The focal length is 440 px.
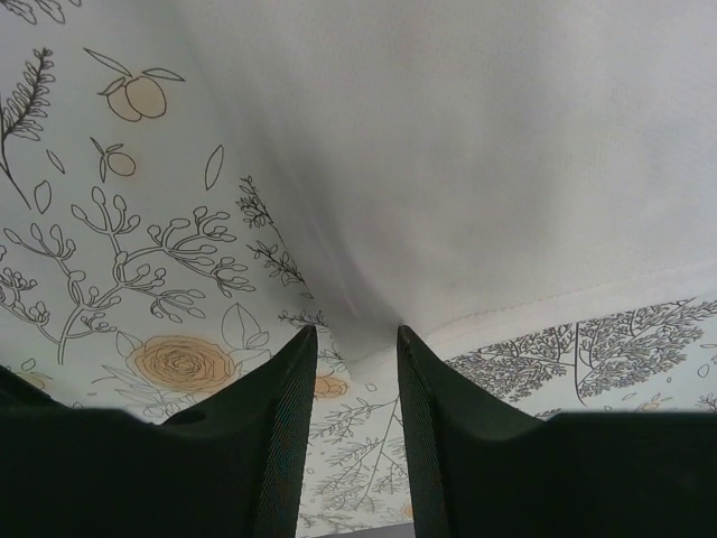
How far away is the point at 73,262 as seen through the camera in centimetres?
13.2

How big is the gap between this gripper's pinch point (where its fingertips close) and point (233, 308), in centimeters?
4.2

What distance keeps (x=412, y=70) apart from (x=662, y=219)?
9.1cm

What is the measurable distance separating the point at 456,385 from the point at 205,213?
81mm

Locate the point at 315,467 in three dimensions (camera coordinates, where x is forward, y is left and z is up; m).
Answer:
(0.246, 0.024, -0.109)

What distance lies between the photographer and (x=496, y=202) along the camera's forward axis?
0.124 m

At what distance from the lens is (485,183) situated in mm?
119

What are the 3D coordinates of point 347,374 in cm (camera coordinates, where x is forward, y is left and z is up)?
(18.1, 0.5, -4.2)

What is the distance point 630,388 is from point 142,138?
0.218 meters

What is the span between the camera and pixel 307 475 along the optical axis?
0.831 feet

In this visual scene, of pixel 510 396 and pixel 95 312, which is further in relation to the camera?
pixel 510 396

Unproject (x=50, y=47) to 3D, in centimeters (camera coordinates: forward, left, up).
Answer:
(9.1, 6.4, 4.7)

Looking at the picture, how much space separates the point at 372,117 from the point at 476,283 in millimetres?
68

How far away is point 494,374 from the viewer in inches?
7.36

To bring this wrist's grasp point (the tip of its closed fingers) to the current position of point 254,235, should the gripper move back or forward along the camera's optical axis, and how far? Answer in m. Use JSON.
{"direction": "back", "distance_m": 0.021}

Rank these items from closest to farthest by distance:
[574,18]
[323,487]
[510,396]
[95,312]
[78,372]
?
[574,18], [95,312], [78,372], [510,396], [323,487]

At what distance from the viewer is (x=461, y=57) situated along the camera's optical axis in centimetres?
9.6

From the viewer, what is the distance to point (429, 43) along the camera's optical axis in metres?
0.094

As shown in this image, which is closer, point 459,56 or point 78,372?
point 459,56

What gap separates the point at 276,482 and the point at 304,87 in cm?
8.2

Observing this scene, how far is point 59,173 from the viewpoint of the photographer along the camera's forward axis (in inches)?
4.38

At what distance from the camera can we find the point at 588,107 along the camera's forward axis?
105 millimetres

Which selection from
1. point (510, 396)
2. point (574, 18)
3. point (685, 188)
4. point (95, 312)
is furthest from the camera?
point (510, 396)

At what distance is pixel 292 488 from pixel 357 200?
0.073 meters

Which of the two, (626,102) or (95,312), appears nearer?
(626,102)

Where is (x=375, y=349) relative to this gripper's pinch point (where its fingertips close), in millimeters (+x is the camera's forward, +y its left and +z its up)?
(18, -8, -9)

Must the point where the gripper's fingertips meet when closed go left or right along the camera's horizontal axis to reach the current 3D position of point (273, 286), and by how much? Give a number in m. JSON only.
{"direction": "left", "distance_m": 0.026}
